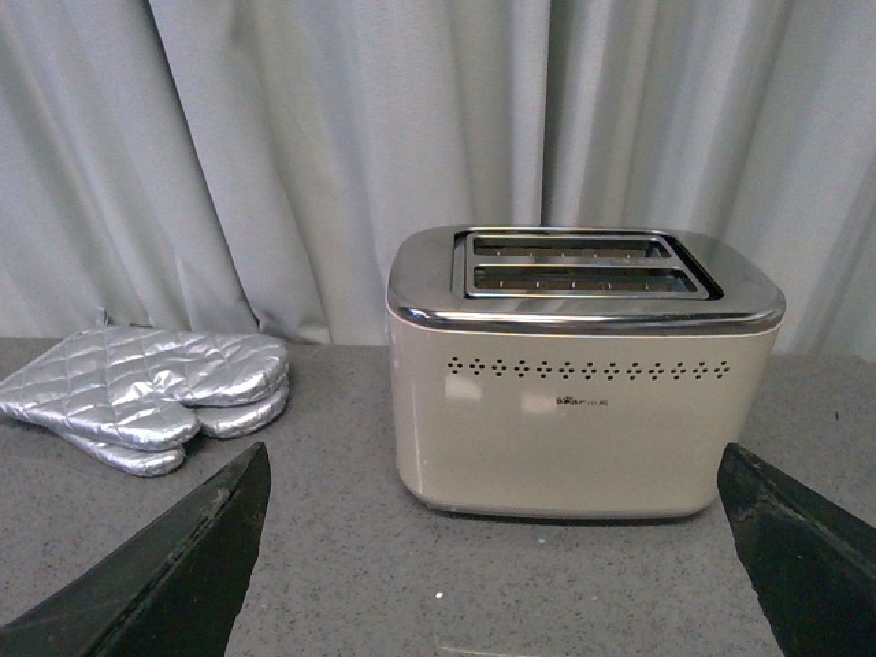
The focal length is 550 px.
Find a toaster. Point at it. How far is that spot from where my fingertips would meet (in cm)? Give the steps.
Where the fingertips would meet: pixel (481, 457), depth ≈ 10.0 cm
Toaster: pixel (579, 366), depth ≈ 32.4 cm
Ahead = object depth - fingertip depth = 32.4 - 10.0 = 22.4 cm
Right of the fingertips ≈ 7.6 cm
Down from the fingertips ≈ -0.4 cm
Total distance = √(ahead² + right² + down²) = √(22.4² + 7.6² + (-0.4)²) = 23.7 cm
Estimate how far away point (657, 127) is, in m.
0.52
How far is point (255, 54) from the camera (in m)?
0.48
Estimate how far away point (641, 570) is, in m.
0.37
